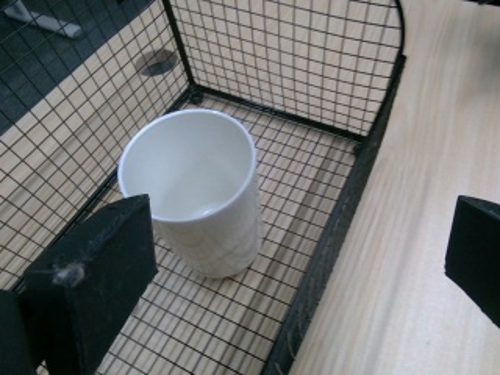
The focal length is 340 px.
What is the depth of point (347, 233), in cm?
26.8
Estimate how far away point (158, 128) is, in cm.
19.7
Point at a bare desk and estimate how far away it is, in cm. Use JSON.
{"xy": [439, 141], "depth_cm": 31.3}
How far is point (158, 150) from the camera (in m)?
0.207
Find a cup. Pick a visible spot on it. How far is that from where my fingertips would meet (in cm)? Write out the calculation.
Where the fingertips would meet: pixel (299, 210), depth ≈ 11.4 cm
Cup: pixel (194, 191), depth ≈ 25.9 cm
Forward = object depth - fingertip depth = 25.9 - 11.4 = 14.5 cm
Right of the fingertips ≈ -6.8 cm
Down from the fingertips ≈ -0.5 cm
Distance = √(forward² + right² + down²) = √(14.5² + (-6.8)² + (-0.5)²) = 16.0 cm
